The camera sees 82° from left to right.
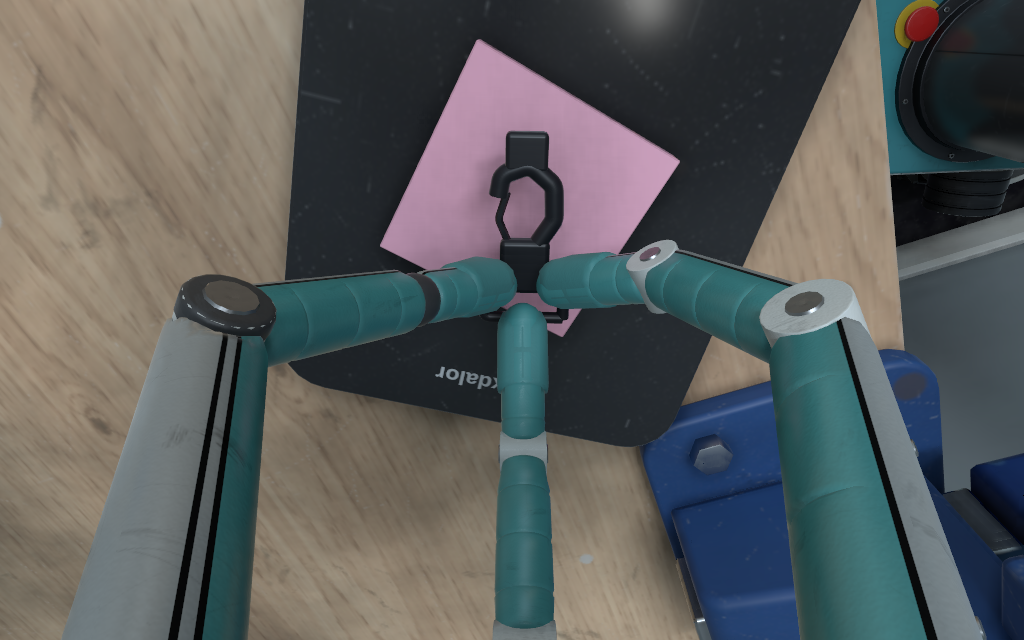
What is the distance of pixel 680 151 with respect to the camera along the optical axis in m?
0.203

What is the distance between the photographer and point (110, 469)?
29.2 centimetres

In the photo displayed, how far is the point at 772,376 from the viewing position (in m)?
0.088

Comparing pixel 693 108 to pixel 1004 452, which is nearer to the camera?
pixel 693 108

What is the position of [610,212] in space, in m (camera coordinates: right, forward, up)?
(0.034, 0.203, 0.037)

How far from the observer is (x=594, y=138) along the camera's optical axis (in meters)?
0.192

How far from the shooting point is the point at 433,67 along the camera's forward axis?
0.629 feet

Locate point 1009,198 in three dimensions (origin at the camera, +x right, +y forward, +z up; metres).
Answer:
(0.943, 1.112, 0.230)

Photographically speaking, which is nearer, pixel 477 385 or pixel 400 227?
pixel 400 227

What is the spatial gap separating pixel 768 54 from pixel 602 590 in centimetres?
27.6

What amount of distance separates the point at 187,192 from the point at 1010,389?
981 millimetres

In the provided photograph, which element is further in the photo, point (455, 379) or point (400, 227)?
point (455, 379)

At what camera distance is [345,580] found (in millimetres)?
326

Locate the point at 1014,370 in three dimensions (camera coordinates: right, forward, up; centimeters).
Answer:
(69.5, 81.2, -7.0)

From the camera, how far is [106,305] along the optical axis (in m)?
0.251

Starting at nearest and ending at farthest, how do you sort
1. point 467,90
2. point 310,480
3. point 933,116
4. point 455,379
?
point 467,90, point 455,379, point 310,480, point 933,116

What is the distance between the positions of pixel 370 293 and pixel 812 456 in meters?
0.083

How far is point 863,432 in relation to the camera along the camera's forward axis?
0.068 m

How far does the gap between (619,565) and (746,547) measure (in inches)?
3.58

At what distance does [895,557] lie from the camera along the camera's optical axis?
0.055 metres

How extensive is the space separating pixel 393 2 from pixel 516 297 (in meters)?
0.104

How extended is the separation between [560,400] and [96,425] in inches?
8.72

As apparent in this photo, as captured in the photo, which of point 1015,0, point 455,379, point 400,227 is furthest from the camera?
point 1015,0
